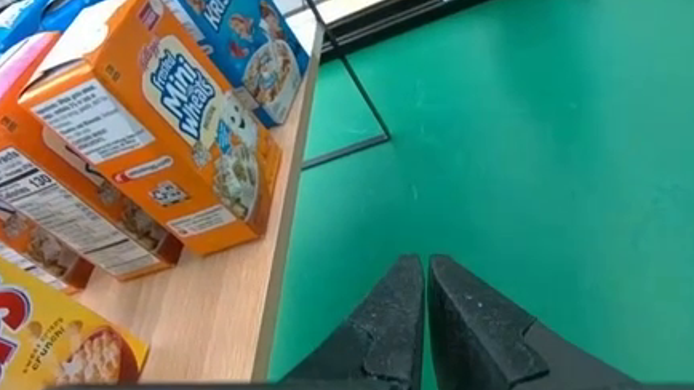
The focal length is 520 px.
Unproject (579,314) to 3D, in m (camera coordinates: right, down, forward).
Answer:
(0.149, 0.076, 0.323)

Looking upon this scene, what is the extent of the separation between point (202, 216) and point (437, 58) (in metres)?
0.391

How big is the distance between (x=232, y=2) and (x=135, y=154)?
12.8cm

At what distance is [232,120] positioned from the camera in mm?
286

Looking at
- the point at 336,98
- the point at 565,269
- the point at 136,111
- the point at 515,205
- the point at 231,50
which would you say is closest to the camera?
the point at 136,111

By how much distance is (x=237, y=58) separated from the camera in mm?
308

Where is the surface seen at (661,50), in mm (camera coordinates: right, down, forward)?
(272, -125, 429)

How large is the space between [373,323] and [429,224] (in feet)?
1.195

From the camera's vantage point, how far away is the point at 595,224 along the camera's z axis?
1.173ft

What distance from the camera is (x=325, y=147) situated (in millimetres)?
568

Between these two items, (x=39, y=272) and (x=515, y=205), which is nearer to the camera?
(x=39, y=272)

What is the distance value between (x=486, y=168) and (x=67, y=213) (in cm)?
31.4

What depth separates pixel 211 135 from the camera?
26.3 cm

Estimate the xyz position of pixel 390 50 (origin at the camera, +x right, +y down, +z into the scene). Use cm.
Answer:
(5.4, -17.7, 63.0)

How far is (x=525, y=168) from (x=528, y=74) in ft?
0.398

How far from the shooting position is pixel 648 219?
0.340 m

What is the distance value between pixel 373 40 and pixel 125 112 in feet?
1.604

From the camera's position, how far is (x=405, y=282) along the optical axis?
0.294 ft

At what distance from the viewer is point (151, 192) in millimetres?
252

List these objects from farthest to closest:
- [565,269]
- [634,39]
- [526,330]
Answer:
[634,39] > [565,269] > [526,330]

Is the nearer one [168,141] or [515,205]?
[168,141]

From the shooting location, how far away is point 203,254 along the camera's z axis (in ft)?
0.969
